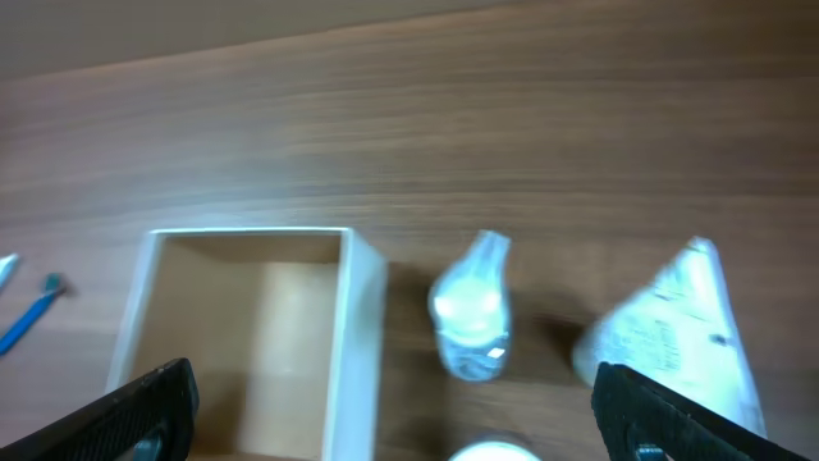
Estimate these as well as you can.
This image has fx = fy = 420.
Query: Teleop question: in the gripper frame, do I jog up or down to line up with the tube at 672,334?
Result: Down.
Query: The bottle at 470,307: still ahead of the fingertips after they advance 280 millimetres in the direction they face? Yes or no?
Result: No.
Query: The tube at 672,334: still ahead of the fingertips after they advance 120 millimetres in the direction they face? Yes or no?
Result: No.
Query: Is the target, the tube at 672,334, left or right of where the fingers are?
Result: Right.
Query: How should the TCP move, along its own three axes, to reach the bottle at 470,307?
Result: Right 34 millimetres, down 59 millimetres and forward 113 millimetres.
